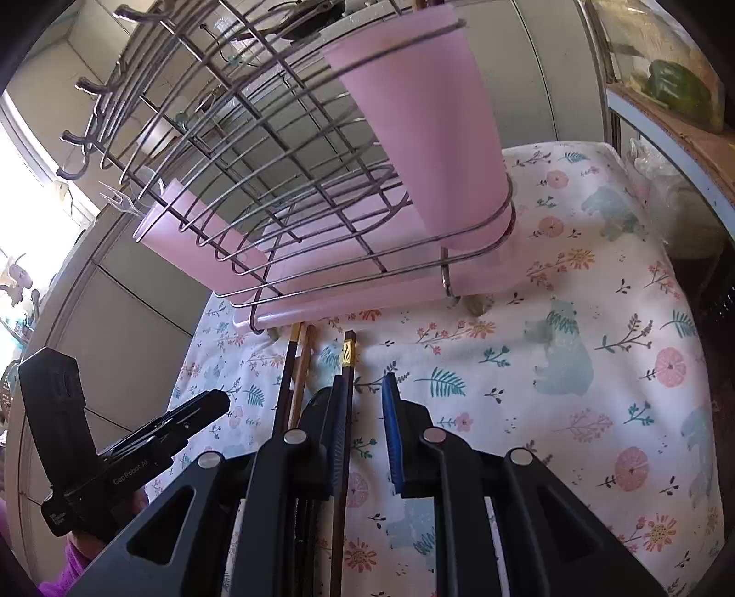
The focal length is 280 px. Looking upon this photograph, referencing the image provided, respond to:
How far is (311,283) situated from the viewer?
0.707 ft

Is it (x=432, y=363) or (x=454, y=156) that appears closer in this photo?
(x=454, y=156)

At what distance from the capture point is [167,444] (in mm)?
129

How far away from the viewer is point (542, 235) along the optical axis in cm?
17.4

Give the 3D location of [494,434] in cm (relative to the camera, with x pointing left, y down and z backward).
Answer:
(-6.9, 6.5, -13.0)

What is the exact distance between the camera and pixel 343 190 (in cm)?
25.7

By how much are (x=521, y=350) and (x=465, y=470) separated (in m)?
0.111

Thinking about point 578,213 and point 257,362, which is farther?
point 257,362

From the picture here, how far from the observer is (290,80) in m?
0.689

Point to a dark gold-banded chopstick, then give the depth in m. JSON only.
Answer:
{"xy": [348, 368], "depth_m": 0.193}

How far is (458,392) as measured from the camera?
6.11 inches

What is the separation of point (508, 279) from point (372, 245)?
0.098 m

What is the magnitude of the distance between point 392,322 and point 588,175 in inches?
8.32

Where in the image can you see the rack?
(285,175)

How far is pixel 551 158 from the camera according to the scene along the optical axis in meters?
0.191

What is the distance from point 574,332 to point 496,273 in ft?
0.201

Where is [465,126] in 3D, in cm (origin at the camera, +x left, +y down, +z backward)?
(-4.0, -7.5, -9.2)

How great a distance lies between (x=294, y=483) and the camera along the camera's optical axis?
0.065 metres

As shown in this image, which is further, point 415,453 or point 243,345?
point 243,345
